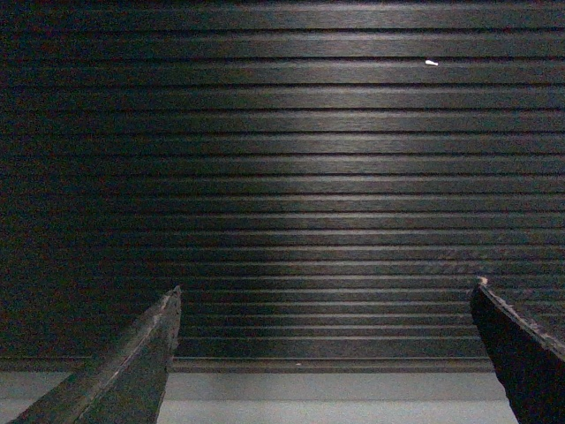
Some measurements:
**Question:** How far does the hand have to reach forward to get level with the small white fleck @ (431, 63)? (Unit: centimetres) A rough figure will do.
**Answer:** 27

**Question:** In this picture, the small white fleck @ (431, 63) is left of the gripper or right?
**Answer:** right

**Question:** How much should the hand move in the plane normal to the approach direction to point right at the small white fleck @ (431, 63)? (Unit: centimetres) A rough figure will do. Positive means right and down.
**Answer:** 11, -3

